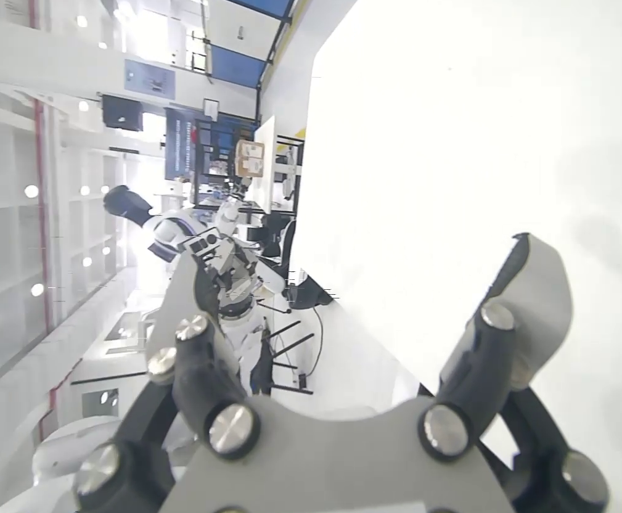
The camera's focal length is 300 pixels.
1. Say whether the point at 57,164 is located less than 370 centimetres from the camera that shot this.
No.
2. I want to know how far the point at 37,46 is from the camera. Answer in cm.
441.1
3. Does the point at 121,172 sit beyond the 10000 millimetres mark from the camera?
No.
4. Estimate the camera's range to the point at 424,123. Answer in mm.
319
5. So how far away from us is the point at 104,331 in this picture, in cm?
562.0
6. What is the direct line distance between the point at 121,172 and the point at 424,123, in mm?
6765
